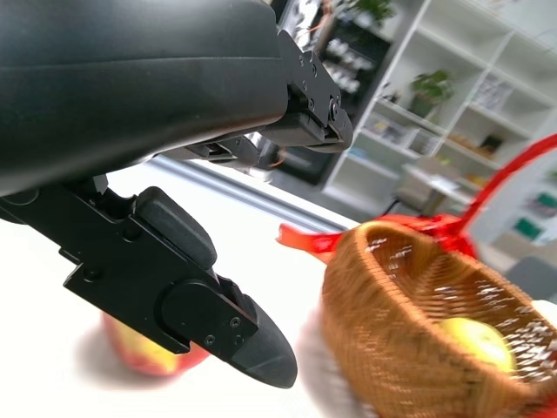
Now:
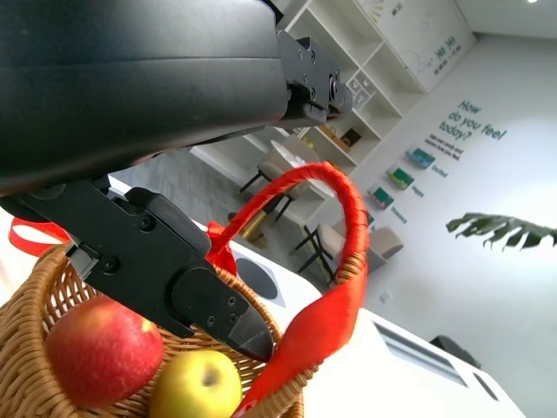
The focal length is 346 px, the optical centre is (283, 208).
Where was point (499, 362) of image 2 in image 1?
out of view
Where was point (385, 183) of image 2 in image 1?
[550, 186]
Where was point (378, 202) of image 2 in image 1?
[542, 209]
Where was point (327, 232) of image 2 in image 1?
[488, 250]
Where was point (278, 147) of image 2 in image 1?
[412, 170]
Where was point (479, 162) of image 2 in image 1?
out of view
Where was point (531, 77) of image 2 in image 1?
out of view
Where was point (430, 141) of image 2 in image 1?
out of view
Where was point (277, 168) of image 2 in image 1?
[413, 192]
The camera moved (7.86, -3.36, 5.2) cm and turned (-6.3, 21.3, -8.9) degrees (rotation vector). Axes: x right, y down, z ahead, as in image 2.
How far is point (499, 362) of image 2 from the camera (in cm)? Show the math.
Match in image 1: out of view, so can't triangulate
Depth ≈ 218.9 cm
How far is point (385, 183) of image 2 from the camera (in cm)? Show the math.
Match in image 1: (550, 186)
Lens distortion: small
Corrected for the turn = (550, 186) rotated by (6.3, -21.3, 8.9) degrees = (389, 180)
Shift in x = 389 - 385 = 4 px, too small to triangulate
Depth ≈ 365.9 cm
